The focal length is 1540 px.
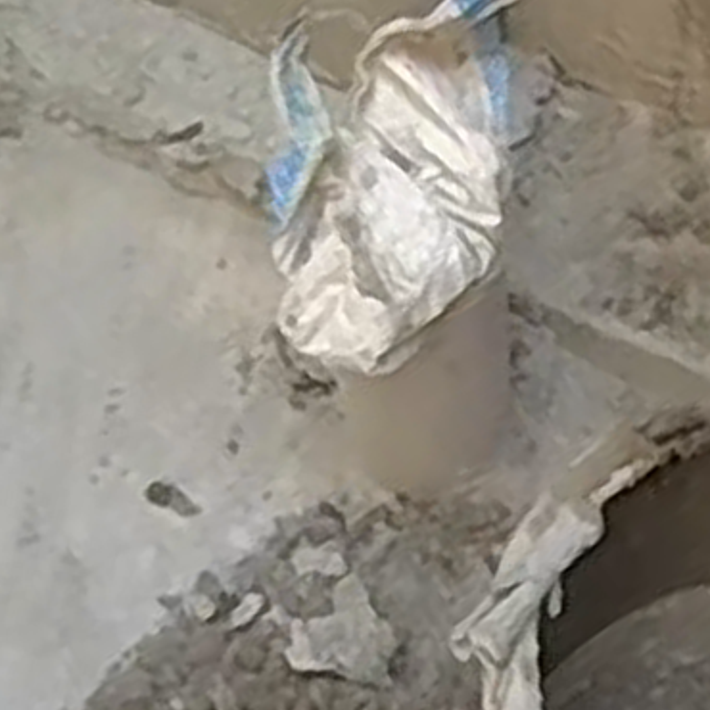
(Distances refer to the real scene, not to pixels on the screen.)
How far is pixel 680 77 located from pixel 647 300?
124 mm

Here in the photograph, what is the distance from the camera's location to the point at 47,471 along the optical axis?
869 millimetres

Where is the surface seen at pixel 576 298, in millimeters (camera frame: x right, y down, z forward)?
(122, -31, 843)

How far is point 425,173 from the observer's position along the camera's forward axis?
26.52 inches

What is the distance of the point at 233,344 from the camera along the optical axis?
0.899 meters

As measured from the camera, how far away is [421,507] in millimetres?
819

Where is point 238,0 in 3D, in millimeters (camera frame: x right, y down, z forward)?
(-67, -204, 878)

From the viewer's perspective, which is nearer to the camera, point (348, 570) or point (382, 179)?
point (382, 179)

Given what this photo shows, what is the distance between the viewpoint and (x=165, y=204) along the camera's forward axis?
95.8cm

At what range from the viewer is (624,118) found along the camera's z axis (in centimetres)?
87.4

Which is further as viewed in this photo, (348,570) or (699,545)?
(348,570)

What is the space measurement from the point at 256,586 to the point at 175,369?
0.521 feet

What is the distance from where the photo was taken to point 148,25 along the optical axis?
932 mm

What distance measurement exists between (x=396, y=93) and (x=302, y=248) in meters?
0.083

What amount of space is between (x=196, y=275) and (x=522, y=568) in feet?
1.457

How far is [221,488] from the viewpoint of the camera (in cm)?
85.3

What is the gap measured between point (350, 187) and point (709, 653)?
0.827ft

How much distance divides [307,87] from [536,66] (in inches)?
10.49

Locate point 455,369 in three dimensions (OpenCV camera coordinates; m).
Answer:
(0.048, 0.007, 0.728)

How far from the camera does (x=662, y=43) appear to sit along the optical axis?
32.08 inches
